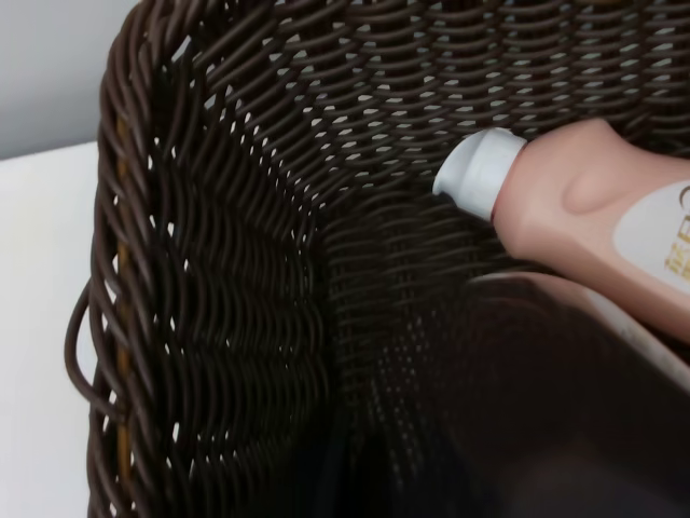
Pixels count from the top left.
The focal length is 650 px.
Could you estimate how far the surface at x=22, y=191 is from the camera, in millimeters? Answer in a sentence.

The surface at x=22, y=191 lies at roughly 305 millimeters from the camera.

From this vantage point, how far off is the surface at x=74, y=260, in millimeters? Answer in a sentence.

Relative to the camera, the surface at x=74, y=260 sits at a depth of 289 millimeters.

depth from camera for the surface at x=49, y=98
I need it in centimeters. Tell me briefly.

The surface at x=49, y=98 sits 32.9 centimeters from the camera.

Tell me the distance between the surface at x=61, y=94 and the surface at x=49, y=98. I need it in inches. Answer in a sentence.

The segment joining the surface at x=61, y=94 and the surface at x=49, y=98 has a length of 0.3 inches.

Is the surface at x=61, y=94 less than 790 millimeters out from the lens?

Yes.

